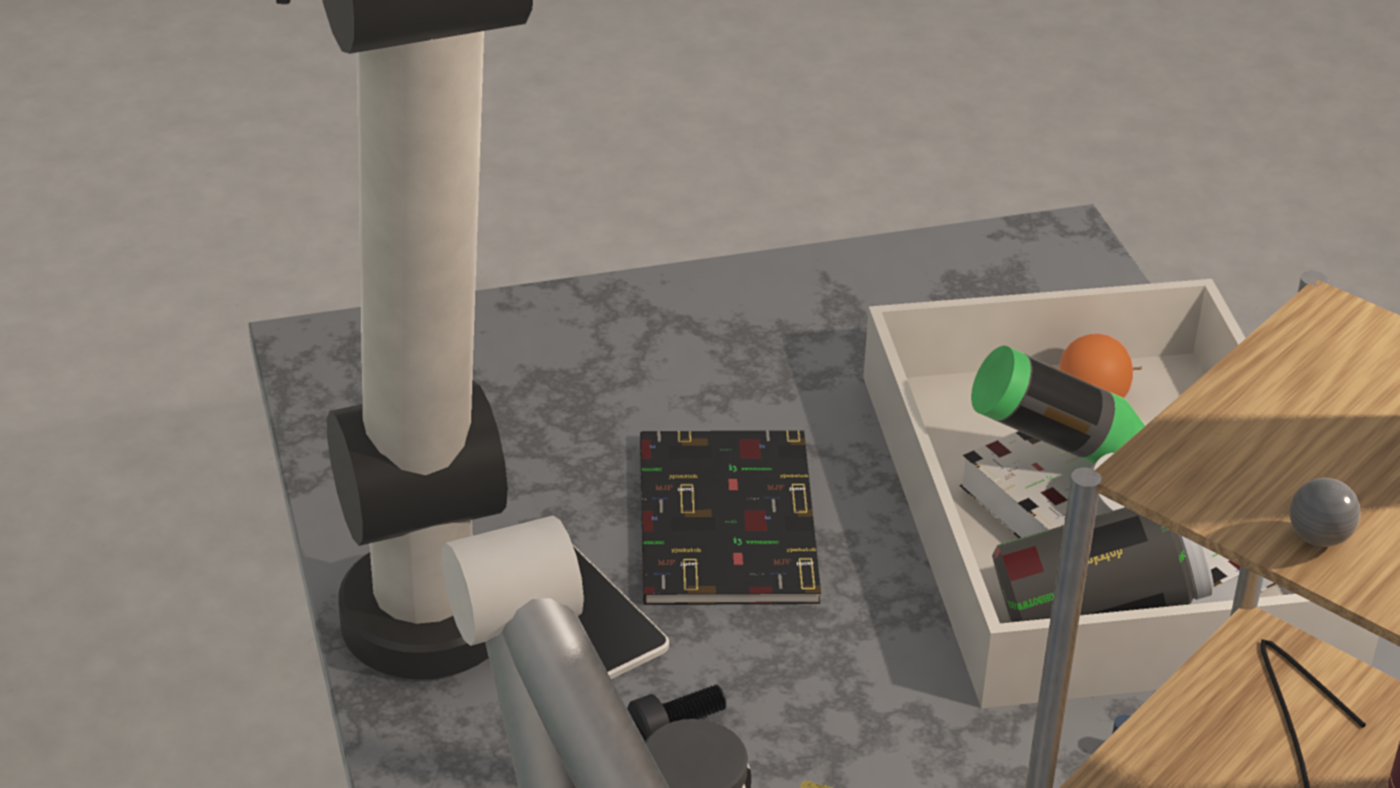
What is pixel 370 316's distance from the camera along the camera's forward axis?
162.1cm

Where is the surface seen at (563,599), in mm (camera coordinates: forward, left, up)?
(1416, 78, -118)

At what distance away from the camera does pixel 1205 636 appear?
70.75 inches

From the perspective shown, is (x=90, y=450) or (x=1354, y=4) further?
(x=1354, y=4)

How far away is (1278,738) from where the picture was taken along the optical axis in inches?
56.62

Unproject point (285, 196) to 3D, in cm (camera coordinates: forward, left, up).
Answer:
(372.8, 62.5, 29.8)

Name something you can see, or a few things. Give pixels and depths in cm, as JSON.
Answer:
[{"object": "ball", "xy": [1324, 512], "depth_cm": 117.9}, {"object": "book", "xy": [727, 518], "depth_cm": 194.8}]

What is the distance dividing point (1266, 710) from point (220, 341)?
223.5 cm

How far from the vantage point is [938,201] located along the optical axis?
375.5cm

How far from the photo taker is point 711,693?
1.77 meters

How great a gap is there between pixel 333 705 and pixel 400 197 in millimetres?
450

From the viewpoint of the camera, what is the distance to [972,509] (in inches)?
77.81

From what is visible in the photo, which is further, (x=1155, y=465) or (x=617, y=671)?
(x=617, y=671)

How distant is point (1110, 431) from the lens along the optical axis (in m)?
1.91

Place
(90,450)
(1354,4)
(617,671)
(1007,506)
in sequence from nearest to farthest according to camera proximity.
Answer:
(617,671) → (1007,506) → (90,450) → (1354,4)

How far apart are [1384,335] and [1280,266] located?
7.723 feet

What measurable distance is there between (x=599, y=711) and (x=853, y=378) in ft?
2.51

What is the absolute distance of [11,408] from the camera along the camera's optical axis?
331.0cm
